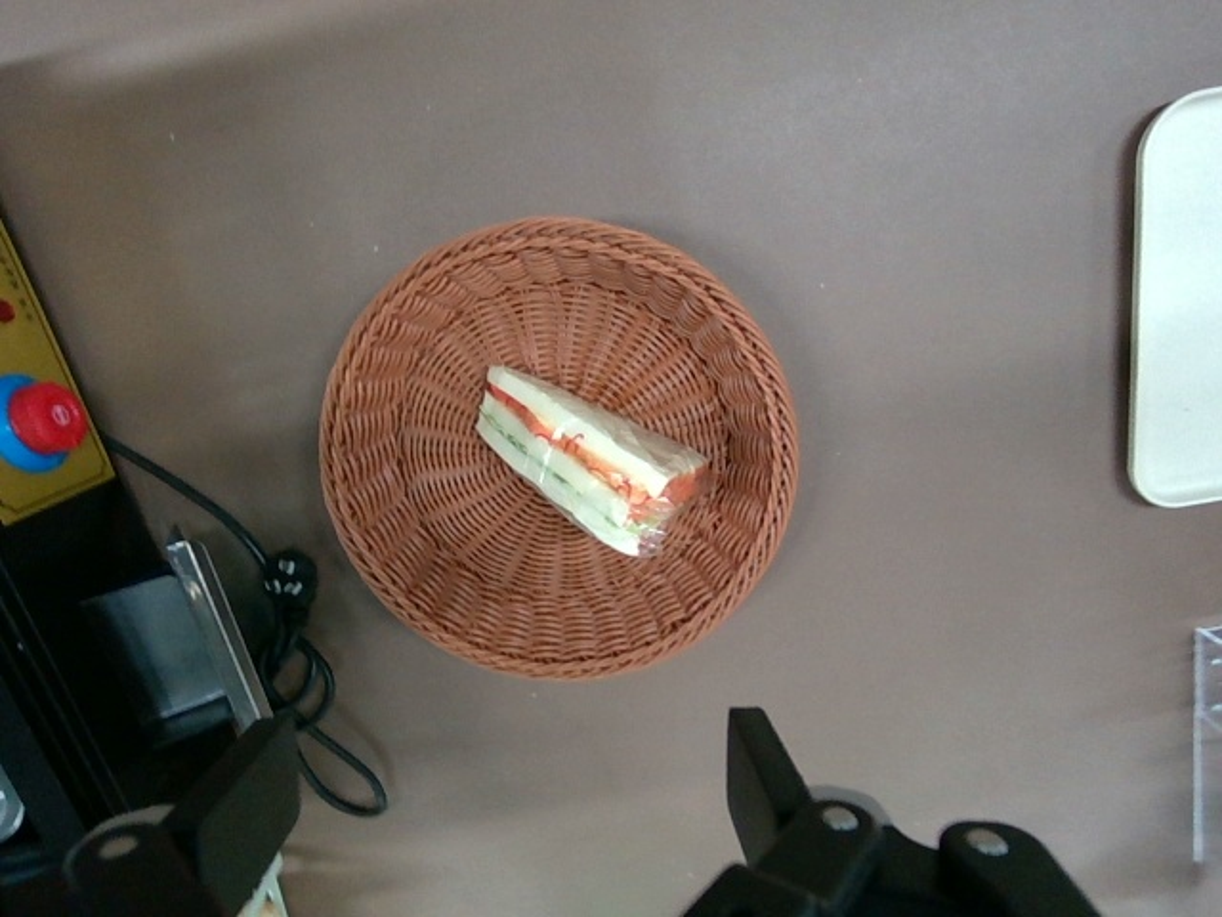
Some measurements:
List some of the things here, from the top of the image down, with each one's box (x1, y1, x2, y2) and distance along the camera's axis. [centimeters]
- white tray: [1128, 88, 1222, 506], 50.5 cm
- brown wicker basket: [321, 218, 798, 678], 50.7 cm
- yellow emergency stop box: [0, 224, 115, 525], 45.4 cm
- wrapped sandwich: [477, 367, 706, 556], 40.4 cm

